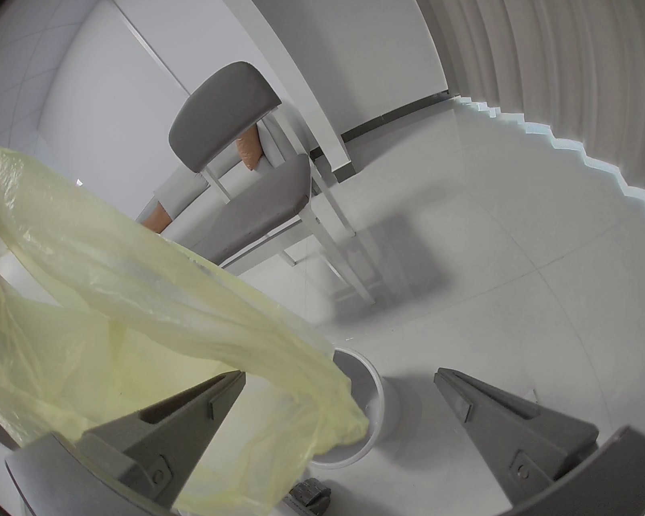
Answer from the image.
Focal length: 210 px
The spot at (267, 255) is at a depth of 49.2 cm.
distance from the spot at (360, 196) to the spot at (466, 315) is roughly 81.5 cm
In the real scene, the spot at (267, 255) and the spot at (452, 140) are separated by 125.8 cm, point to point.
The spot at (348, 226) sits 89.5 cm from the camera.
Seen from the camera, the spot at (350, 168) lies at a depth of 126.6 cm.
